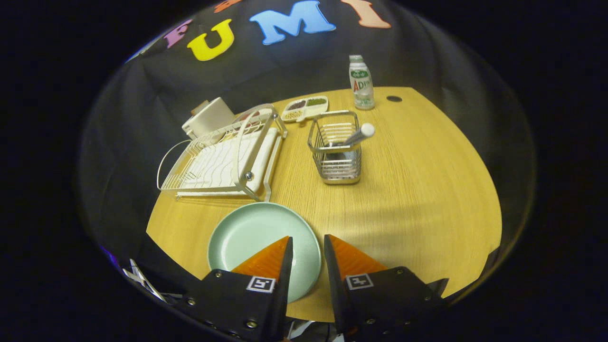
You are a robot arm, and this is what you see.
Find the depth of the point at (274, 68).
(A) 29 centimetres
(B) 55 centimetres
B
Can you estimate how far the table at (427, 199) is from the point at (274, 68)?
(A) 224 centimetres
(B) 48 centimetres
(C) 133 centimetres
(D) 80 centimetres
D
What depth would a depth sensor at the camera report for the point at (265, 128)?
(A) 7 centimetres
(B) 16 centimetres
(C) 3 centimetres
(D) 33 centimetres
D
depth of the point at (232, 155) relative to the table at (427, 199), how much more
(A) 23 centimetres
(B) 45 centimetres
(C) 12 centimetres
A
